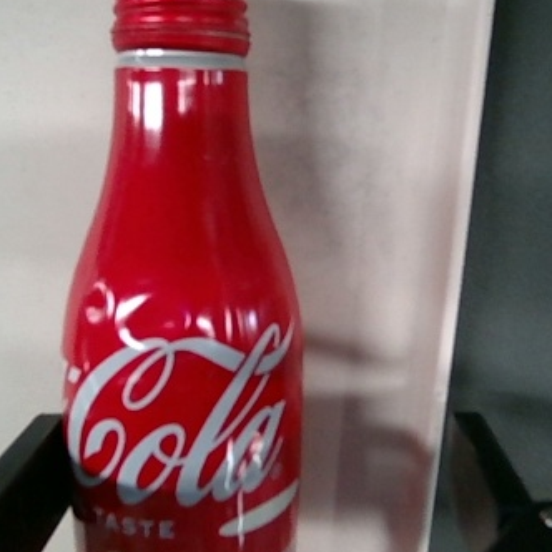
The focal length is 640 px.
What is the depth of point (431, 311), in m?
0.168
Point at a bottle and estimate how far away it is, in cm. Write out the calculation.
Position in the image: (183, 316)
Edges: (73, 277), (290, 277)
Size in the image = 290 - 73 = 217 px
Physical size: about 4.4 cm
Distance = focal length * physical size / size in the image = 640 * 4.4 / 217 = 13.0 cm
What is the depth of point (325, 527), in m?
0.179
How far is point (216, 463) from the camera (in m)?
0.124
